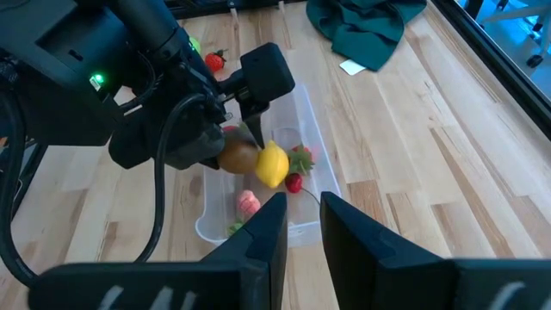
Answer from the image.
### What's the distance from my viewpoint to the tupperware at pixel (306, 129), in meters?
approximately 0.419 m

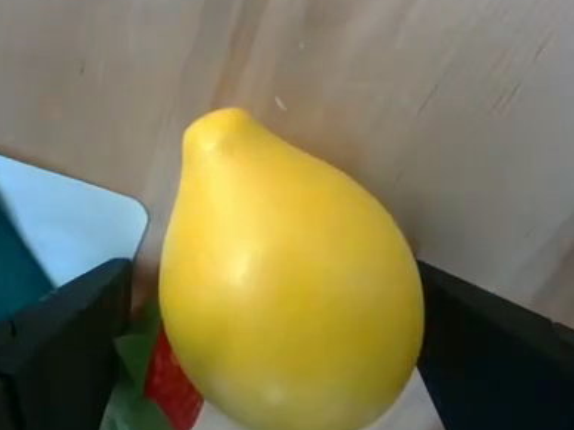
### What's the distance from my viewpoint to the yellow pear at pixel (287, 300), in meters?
approximately 0.076 m

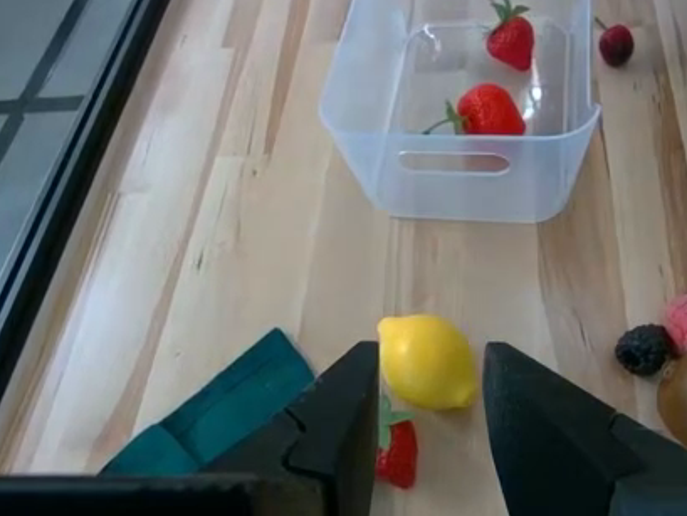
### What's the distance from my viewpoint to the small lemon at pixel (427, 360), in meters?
approximately 0.256 m

